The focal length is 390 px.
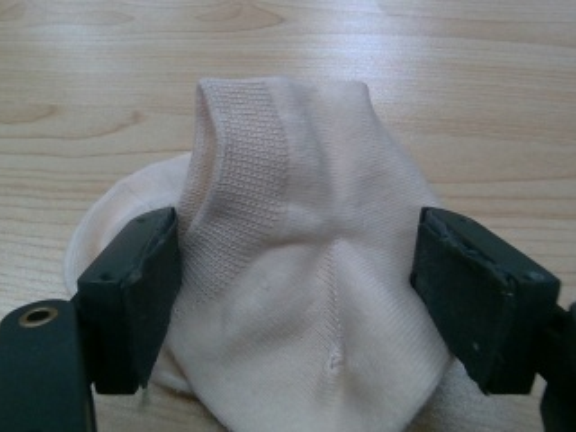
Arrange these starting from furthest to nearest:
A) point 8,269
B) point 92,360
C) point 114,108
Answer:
point 114,108 > point 8,269 > point 92,360

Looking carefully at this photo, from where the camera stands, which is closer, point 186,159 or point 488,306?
point 488,306

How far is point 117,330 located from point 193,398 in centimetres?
3.4

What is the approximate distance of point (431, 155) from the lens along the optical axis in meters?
0.133

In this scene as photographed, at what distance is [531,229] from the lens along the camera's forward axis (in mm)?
120

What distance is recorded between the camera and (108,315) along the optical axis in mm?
62

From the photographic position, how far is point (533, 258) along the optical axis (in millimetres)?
115

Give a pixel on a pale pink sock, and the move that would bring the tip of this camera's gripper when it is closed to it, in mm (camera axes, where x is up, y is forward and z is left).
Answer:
[308,297], offset (-12, -24, -2)

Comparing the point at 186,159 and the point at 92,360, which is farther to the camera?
the point at 186,159

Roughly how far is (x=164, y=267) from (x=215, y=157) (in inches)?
1.02

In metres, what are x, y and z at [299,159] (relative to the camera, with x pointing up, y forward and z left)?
(0.013, 0.088, -0.003)

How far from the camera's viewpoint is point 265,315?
0.280 ft

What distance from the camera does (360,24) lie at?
16.8cm

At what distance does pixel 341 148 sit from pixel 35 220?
0.316ft

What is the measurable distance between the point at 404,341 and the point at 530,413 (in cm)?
4.0

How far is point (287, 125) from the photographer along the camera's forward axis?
8.9cm

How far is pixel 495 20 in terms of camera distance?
17.1 centimetres

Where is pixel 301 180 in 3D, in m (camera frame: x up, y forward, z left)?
(0.008, 0.089, -0.003)
